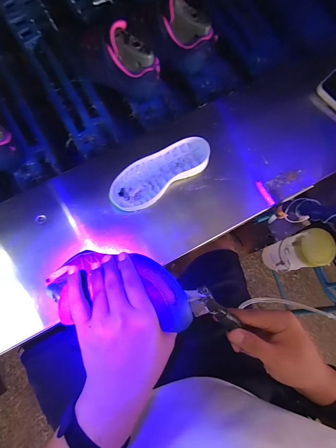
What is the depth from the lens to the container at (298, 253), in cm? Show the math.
Edge pixels: (262, 257), (335, 244)
Physical size across the line of sight ≈ 16.2 cm
Size in pixels = √((335 − 262)² + (257 − 244)²) = 74 px
Focal length ≈ 240 px
Distance from the camera = focal length × physical size ÷ size in pixels = 240 × 16.2 ÷ 74 = 52.5 cm
